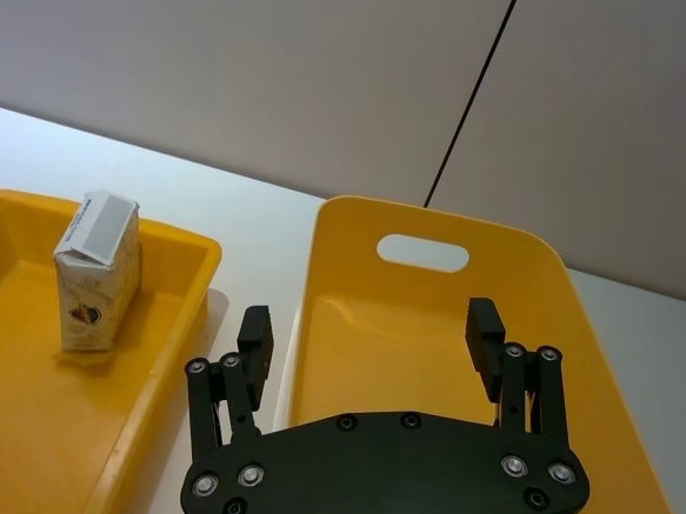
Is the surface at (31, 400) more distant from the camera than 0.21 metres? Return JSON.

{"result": true}

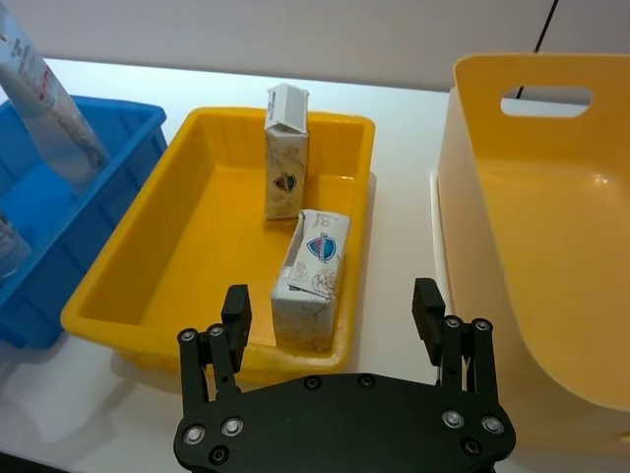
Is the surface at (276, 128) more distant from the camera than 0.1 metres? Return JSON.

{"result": true}

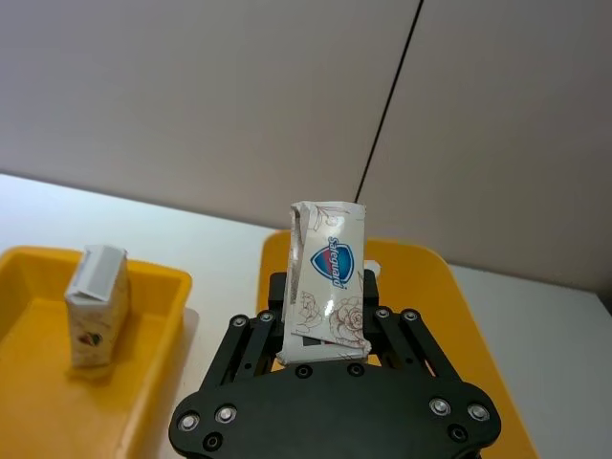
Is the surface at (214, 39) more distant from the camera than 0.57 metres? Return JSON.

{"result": false}

